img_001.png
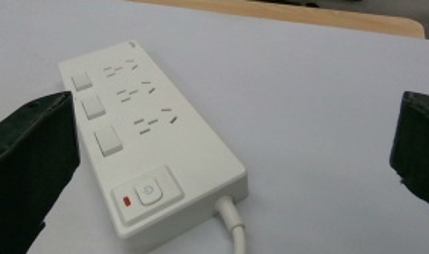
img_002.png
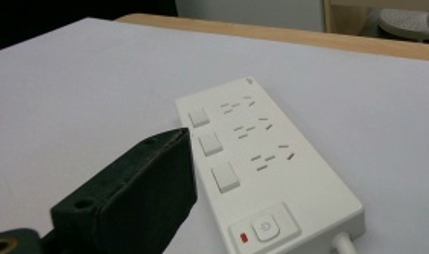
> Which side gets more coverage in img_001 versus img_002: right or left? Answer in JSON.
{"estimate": "right"}
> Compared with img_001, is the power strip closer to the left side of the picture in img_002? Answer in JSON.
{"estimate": "no"}
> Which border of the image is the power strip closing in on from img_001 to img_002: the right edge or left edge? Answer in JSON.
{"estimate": "right edge"}
